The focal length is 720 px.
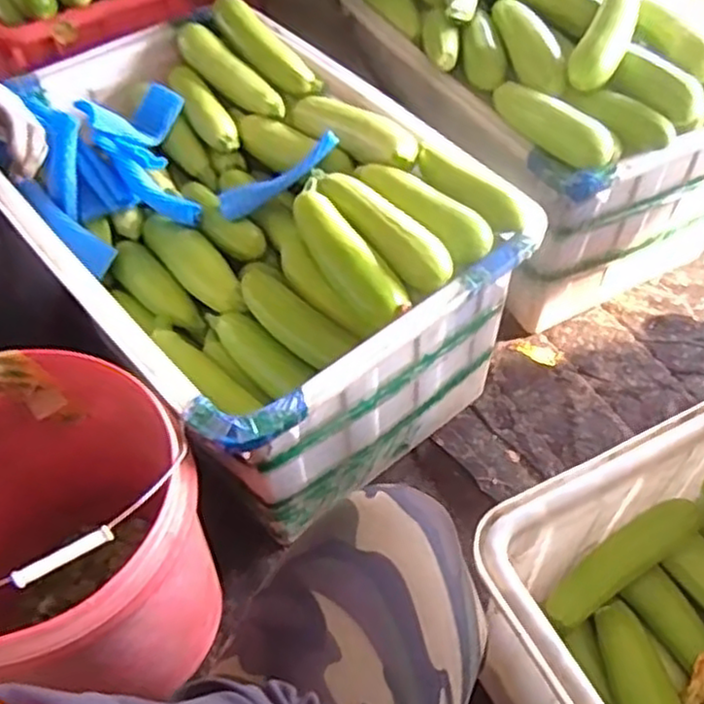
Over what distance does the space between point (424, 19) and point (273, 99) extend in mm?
296

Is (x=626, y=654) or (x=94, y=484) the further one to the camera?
(x=94, y=484)

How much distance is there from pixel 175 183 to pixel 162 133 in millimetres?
71

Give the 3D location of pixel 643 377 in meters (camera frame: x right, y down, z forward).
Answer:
(0.484, 0.045, 1.144)

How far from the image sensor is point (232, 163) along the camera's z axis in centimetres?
105.8

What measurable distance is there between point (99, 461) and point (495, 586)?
50.0cm

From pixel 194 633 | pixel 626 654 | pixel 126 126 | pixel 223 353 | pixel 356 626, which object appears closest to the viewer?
pixel 356 626

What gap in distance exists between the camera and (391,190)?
901 mm

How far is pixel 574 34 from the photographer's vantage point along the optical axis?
3.503ft

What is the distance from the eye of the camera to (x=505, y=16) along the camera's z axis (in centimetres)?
111.0

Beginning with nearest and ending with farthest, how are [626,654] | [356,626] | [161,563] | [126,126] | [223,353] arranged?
[356,626] → [161,563] → [626,654] → [223,353] → [126,126]

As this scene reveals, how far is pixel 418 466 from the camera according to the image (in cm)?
106.4

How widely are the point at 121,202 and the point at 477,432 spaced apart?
0.60 m

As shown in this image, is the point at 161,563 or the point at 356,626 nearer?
the point at 356,626

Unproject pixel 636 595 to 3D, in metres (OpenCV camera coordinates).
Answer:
(0.335, 0.288, 0.791)

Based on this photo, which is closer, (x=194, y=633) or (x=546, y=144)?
(x=194, y=633)

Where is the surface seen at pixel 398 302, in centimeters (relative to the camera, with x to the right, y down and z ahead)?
(5.5, -5.1, 80.6)

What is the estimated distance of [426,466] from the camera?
106.1 cm

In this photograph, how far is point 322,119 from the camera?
1.05m

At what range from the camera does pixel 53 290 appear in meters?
0.93

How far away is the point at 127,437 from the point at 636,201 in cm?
77.8

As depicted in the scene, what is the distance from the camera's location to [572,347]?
119.0 cm

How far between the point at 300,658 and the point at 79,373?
1.446 ft
